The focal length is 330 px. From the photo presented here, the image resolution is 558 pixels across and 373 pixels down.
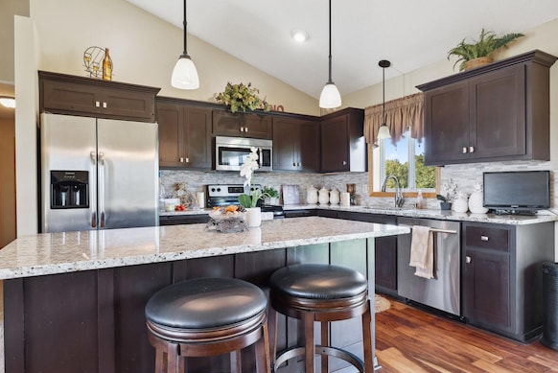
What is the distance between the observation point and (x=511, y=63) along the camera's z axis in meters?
2.72

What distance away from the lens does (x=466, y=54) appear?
306 cm

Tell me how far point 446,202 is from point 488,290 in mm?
1011

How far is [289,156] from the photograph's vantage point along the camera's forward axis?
15.2 ft

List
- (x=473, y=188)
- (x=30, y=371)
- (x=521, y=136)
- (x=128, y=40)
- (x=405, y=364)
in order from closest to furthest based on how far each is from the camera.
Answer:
(x=30, y=371)
(x=405, y=364)
(x=521, y=136)
(x=473, y=188)
(x=128, y=40)

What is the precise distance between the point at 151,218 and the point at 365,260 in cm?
212

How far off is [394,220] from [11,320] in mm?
3060

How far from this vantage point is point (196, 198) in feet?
14.0

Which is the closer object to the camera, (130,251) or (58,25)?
(130,251)

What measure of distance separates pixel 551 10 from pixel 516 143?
1086 mm

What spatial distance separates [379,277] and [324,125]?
2.28 metres

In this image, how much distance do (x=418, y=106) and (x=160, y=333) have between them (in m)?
3.50

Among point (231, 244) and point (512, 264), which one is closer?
point (231, 244)

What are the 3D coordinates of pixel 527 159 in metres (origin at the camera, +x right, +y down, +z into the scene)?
(1.96, -0.21, 2.66)

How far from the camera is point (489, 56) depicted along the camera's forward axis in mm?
3077

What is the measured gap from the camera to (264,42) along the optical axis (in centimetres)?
407

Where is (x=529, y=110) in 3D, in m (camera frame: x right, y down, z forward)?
(1.95, -0.59, 2.63)

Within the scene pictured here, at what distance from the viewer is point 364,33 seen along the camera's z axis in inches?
136

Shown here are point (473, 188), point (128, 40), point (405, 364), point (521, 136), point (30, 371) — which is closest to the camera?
point (30, 371)

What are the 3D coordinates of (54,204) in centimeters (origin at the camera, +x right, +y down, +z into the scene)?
(-194, 16, 283)

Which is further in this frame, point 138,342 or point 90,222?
point 90,222

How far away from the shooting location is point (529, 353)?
2.36m

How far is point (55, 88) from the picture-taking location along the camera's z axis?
300 centimetres
